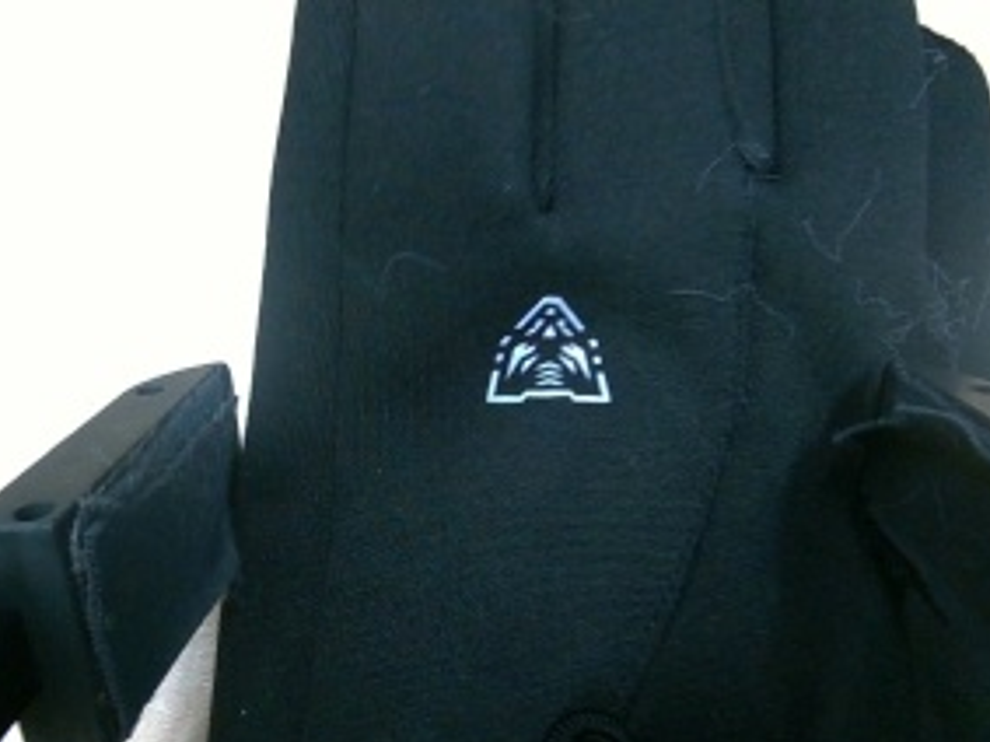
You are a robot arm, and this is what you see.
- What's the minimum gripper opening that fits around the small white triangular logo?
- 0.014 m
